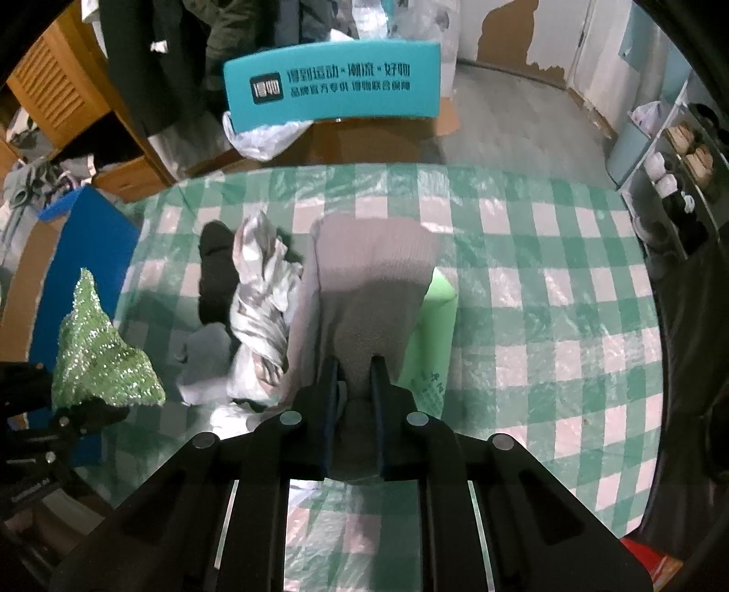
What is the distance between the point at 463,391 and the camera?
201 mm

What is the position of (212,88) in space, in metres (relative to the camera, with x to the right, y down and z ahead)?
(-0.241, -0.354, 0.341)

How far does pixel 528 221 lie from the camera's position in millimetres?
231

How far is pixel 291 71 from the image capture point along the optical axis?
0.321m

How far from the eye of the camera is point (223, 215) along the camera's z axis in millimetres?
268

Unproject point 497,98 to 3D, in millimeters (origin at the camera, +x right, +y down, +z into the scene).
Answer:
(631, -854, 880)

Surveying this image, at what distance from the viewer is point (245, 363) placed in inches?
7.02

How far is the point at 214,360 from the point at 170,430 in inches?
3.94

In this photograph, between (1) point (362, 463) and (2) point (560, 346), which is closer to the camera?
(1) point (362, 463)

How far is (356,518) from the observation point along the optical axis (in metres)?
0.164

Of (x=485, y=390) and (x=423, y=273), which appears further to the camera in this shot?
(x=485, y=390)

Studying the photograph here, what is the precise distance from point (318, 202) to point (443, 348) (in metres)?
0.175

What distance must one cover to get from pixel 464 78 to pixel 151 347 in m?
1.485

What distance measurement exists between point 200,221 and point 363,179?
18.0 cm

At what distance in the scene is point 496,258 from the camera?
23.0cm

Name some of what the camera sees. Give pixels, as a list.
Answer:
- grey fleece (365,282)

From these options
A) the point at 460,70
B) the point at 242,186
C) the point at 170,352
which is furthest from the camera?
the point at 460,70

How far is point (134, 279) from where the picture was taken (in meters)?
0.249
